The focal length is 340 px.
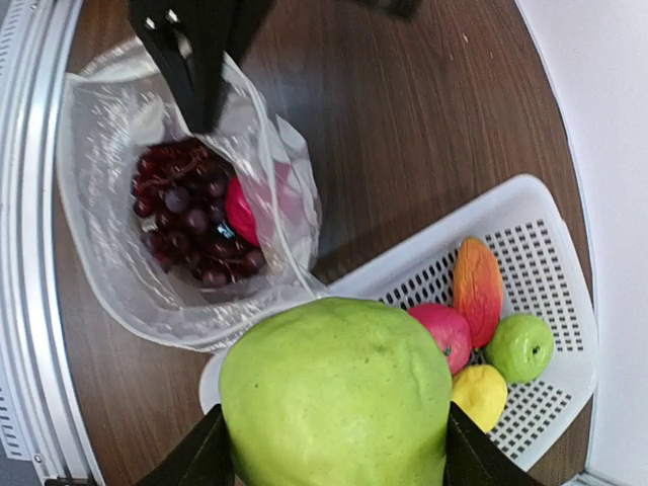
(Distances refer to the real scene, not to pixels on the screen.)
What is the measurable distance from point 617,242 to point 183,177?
0.597m

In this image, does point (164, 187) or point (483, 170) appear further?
point (483, 170)

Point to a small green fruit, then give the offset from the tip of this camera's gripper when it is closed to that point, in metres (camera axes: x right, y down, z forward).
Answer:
[519, 347], offset (0.190, 0.053, 0.205)

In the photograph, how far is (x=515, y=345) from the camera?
0.983ft

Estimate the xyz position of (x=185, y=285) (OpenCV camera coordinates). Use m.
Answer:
(-0.123, 0.038, 0.277)

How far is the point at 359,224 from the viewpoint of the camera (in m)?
0.341

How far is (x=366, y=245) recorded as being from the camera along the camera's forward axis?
0.341 metres

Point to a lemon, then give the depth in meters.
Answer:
[480, 395], 0.289 meters

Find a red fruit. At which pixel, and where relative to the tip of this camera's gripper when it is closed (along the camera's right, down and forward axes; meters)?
(442,328), offset (0.095, 0.020, 0.183)

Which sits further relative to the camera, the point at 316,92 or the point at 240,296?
the point at 316,92

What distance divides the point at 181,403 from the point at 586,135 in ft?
2.200

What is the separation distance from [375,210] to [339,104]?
0.120 metres

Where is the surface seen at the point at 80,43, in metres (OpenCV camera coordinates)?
(-0.292, -0.233, 0.283)

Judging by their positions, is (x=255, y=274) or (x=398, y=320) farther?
(x=255, y=274)

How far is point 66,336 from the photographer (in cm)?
25.7

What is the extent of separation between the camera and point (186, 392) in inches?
11.19

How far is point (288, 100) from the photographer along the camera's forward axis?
33.6cm

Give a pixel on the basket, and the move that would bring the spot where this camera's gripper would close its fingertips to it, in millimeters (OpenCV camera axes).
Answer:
(553, 252), offset (224, -43, 202)

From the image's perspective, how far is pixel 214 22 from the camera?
0.118m

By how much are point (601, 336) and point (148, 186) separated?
2.201 feet

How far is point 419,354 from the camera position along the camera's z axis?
3.23 inches
